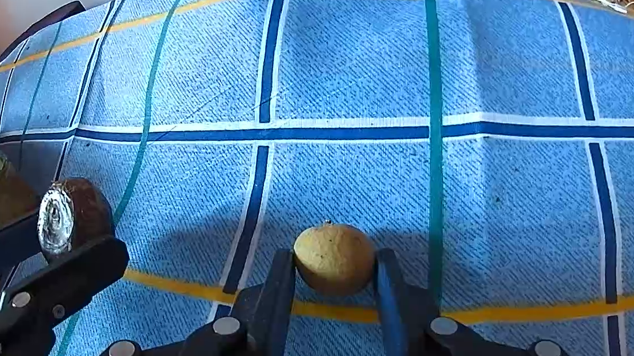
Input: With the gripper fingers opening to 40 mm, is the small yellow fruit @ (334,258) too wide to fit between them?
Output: no
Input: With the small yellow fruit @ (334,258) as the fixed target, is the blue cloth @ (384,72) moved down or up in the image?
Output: down
